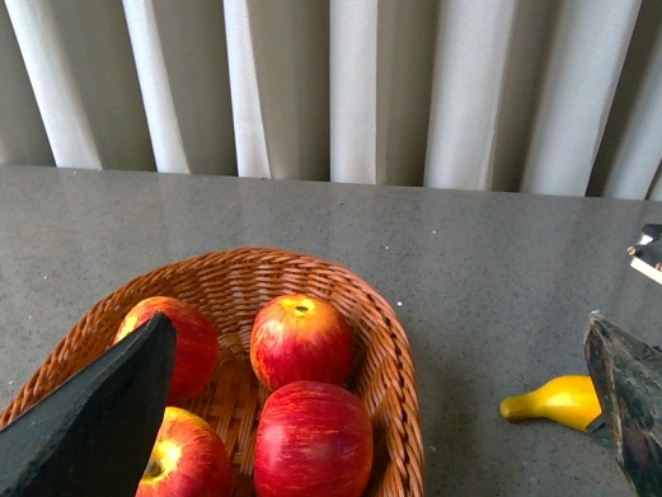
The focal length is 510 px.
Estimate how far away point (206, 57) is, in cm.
66.0
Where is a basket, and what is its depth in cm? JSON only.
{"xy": [233, 281], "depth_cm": 43.1}
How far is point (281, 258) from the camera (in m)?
0.423
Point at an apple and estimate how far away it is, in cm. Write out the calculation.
Position in the image: (314, 430)
Edge pixels: (256, 448), (371, 455)
Span in pixels = √((371 − 256)² + (455 − 448)²) = 115 px
Physical span ≈ 6.1 cm
Distance from the camera = focal length × physical span / span in pixels = 510 × 6.1 / 115 = 27.1 cm
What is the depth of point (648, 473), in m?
0.081
